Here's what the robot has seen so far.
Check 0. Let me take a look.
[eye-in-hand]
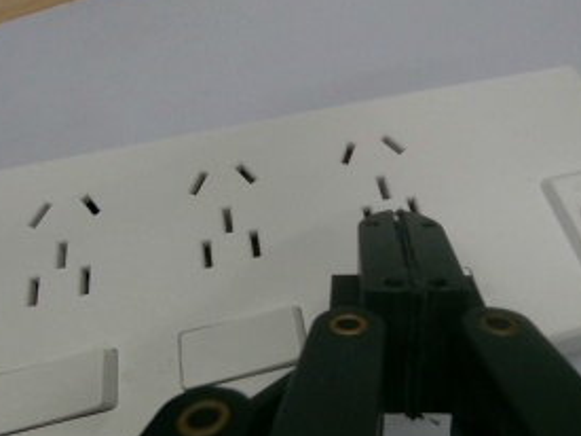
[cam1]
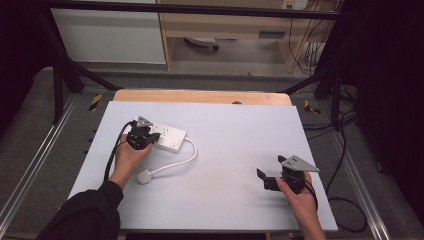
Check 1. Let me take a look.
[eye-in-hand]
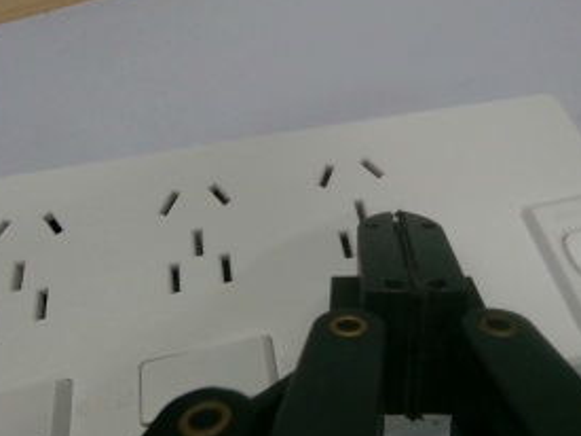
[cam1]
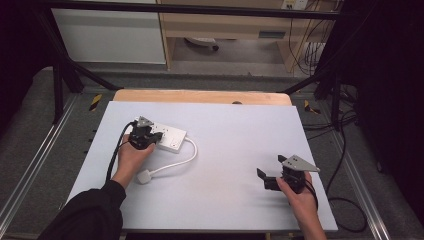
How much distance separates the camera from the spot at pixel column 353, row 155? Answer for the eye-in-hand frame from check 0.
134 mm

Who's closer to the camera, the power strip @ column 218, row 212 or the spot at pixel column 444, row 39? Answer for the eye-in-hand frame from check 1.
the power strip @ column 218, row 212

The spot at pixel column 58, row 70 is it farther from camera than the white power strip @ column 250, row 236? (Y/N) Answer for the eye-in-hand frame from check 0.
Y

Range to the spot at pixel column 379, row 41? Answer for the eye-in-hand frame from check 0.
195 mm

